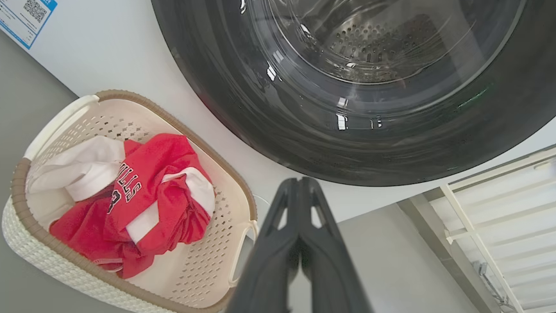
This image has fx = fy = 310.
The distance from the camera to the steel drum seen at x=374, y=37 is 39.9 cm.
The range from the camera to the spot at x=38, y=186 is 40.8 cm.
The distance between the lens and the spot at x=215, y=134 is 51.7 cm.
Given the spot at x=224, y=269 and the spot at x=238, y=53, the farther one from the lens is the spot at x=224, y=269.
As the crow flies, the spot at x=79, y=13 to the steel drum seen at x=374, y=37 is 37.5 cm.
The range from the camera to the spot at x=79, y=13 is 40.7 cm.
